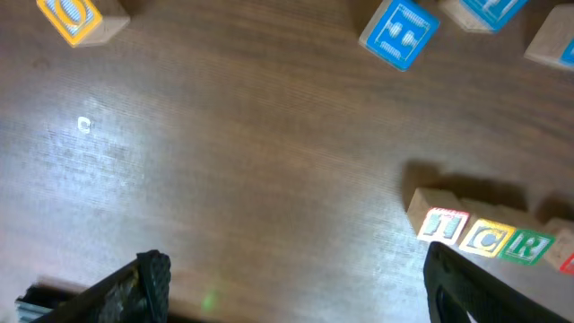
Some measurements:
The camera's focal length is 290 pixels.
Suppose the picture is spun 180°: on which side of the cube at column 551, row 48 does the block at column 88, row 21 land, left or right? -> Right
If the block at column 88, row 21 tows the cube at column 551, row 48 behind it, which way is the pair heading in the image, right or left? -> Left
